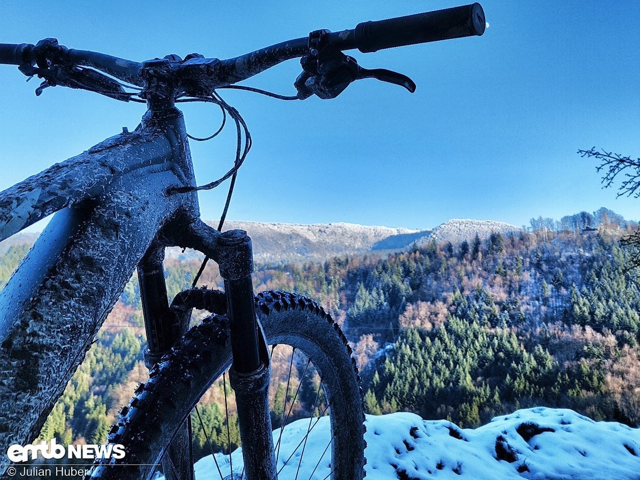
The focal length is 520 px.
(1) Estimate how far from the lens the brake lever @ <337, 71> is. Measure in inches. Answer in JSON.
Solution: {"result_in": 25.5}
